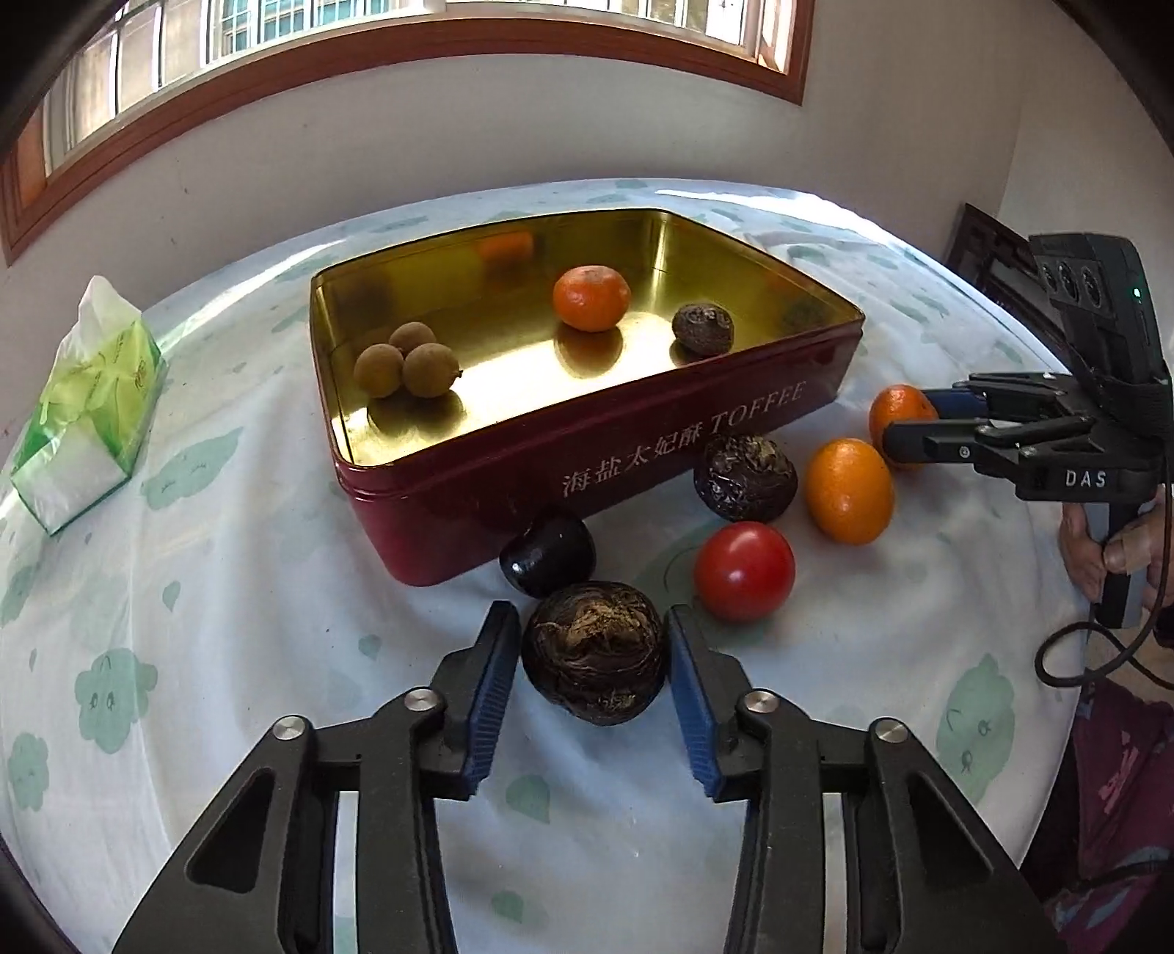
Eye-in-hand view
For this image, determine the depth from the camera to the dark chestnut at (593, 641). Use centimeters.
Around 10.2 centimeters.
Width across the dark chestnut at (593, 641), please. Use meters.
Around 0.037 meters.
